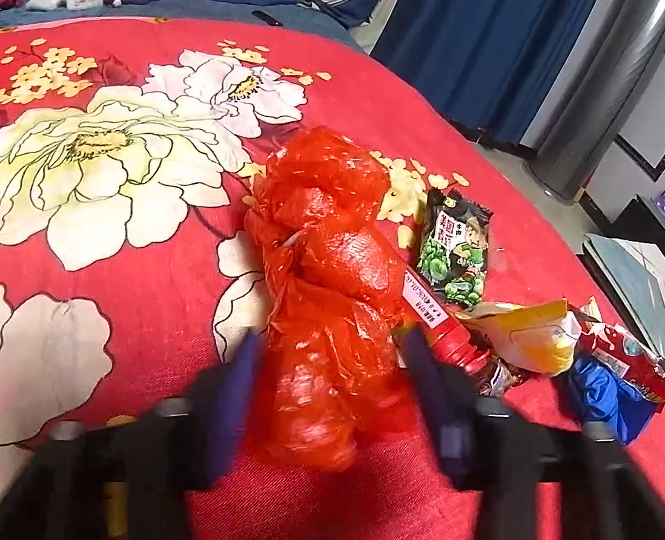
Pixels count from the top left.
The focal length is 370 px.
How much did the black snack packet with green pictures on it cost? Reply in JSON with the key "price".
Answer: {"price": "can't tell from the photo"}
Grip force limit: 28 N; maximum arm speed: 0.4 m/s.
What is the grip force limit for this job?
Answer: The grip force limit is 28 N.
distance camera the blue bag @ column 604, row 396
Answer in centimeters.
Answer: 15.9
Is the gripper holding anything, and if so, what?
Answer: It seems to be around a crumpled red plastic bag.
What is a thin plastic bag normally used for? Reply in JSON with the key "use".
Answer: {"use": "carrying or holding items"}
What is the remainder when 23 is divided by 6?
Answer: Five
